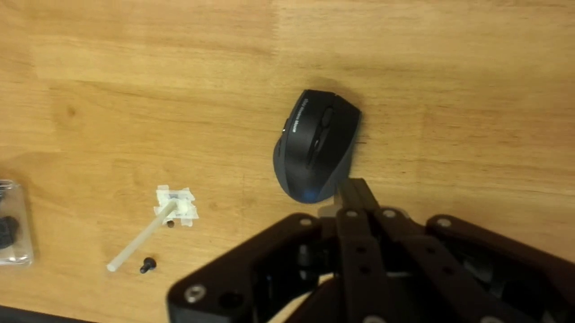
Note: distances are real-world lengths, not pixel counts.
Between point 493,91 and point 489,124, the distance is 27 mm.
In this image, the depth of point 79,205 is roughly 370 mm.
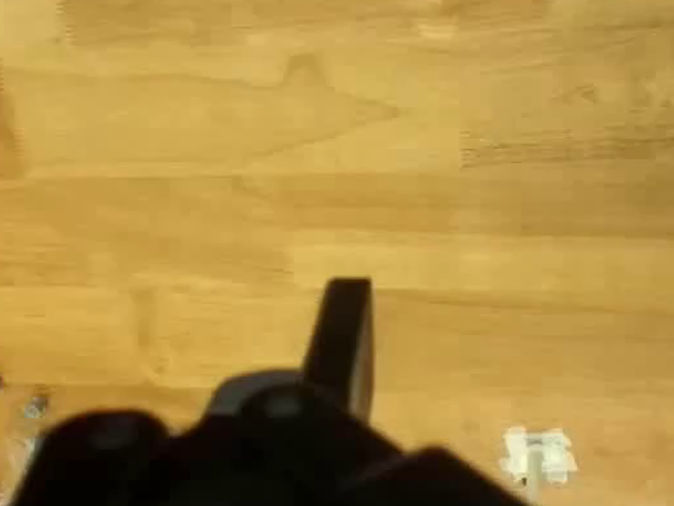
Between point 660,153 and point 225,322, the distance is 292 mm.
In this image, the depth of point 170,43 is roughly 536 mm.
